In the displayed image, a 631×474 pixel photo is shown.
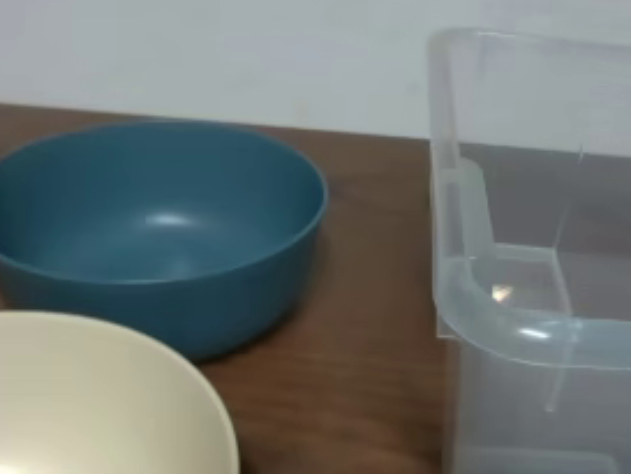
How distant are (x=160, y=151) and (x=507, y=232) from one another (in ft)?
0.677

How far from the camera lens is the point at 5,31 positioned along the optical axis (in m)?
0.595

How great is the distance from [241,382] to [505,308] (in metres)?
0.195

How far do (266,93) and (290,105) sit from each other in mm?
19

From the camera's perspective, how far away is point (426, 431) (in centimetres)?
32.7

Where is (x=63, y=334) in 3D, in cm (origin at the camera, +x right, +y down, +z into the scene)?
(-9.3, 3.7, 30.3)

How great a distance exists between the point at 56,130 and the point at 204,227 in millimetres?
192

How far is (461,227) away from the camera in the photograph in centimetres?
21.2

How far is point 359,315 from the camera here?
0.399 m

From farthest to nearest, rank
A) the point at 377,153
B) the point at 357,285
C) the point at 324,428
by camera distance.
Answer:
the point at 377,153, the point at 357,285, the point at 324,428

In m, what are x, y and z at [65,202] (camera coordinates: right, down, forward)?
(-0.132, -0.018, 0.435)

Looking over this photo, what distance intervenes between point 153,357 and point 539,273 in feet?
0.792

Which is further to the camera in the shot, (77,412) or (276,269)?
(276,269)

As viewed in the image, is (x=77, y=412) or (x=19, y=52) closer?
(x=77, y=412)

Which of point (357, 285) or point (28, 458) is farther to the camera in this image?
point (357, 285)

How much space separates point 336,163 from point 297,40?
0.096 meters

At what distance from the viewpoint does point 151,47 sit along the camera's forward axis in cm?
58.4

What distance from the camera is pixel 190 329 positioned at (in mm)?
343

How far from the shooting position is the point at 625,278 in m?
0.431

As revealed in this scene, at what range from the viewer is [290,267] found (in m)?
0.358

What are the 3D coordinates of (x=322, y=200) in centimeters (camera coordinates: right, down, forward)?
(0.5, -1.8, 38.2)

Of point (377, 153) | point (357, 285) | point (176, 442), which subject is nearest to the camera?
point (176, 442)

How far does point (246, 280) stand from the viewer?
34.0cm
